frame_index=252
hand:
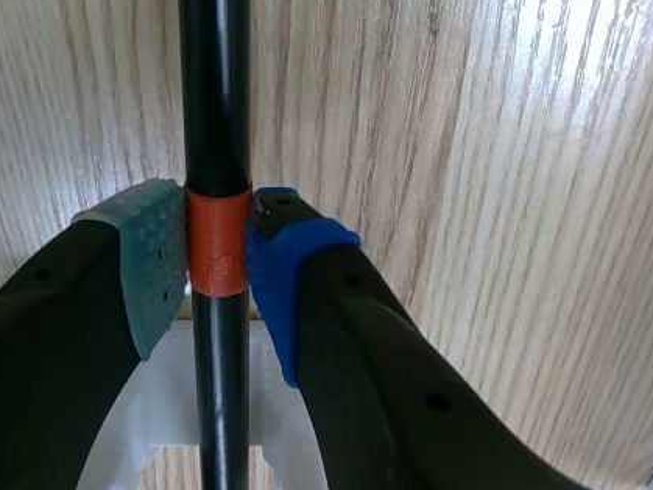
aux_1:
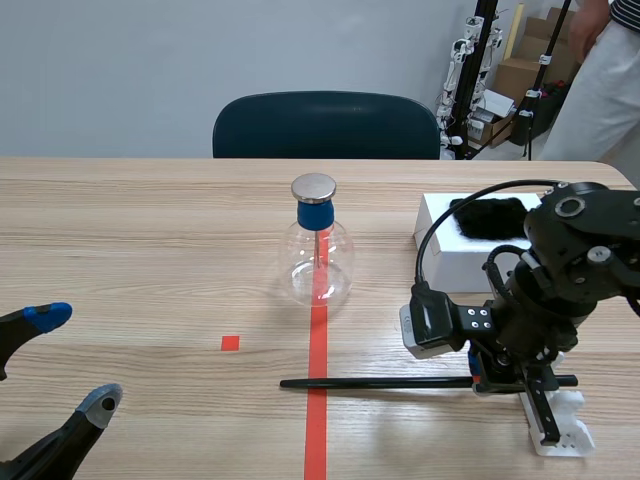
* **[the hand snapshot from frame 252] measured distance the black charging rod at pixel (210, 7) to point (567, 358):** 13.8 cm
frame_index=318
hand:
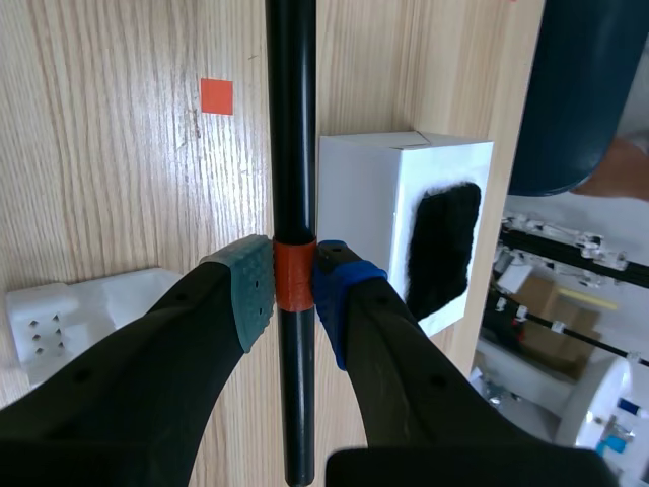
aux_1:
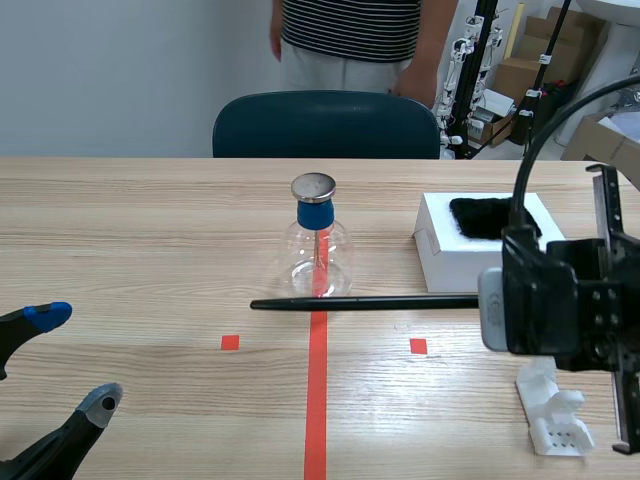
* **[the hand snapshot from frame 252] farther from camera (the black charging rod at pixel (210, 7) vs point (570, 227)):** point (570, 227)
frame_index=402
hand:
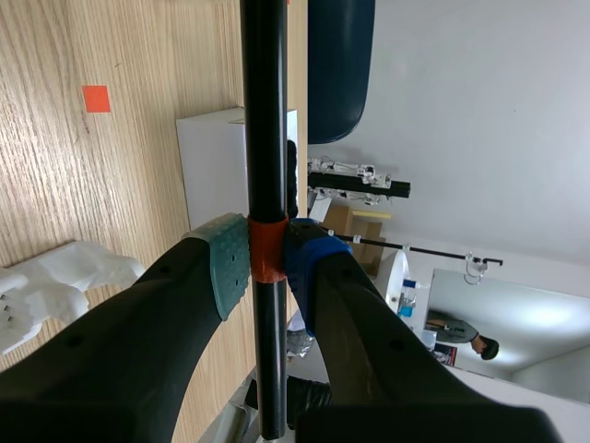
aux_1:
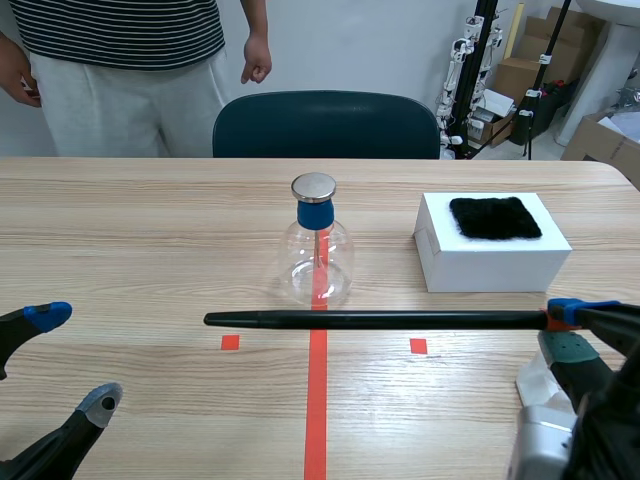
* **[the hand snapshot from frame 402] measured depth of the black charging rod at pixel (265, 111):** 9.6 cm
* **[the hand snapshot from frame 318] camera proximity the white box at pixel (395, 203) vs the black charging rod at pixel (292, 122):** the black charging rod
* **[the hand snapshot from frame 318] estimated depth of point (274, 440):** 34.9 cm
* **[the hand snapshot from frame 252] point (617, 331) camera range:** 17.0 cm
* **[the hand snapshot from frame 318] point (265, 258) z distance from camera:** 10.7 cm
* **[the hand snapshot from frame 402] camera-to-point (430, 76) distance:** 133.4 cm
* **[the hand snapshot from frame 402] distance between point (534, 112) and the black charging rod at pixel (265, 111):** 153.6 cm
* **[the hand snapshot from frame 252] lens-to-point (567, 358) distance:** 17.5 cm
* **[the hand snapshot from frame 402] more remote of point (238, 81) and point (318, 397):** point (318, 397)
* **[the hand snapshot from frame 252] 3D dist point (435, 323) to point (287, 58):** 8.2 cm
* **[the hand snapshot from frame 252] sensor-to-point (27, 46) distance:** 11.1 cm
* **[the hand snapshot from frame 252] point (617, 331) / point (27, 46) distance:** 16.0 cm
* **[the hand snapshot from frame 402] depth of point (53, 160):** 24.2 cm
